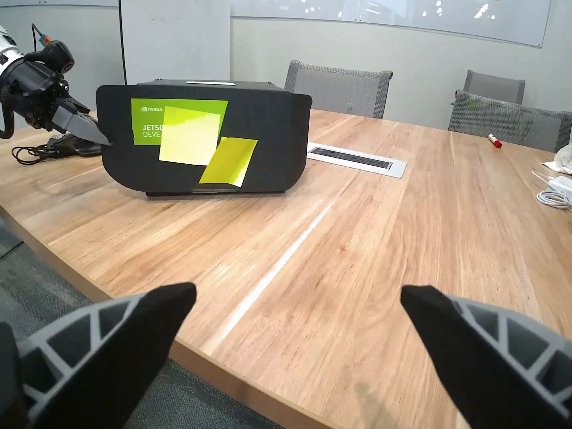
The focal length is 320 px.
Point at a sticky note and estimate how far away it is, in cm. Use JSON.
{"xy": [226, 167], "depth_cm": 46.9}
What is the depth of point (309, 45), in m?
2.916
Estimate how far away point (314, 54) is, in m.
2.932
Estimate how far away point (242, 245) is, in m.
0.391
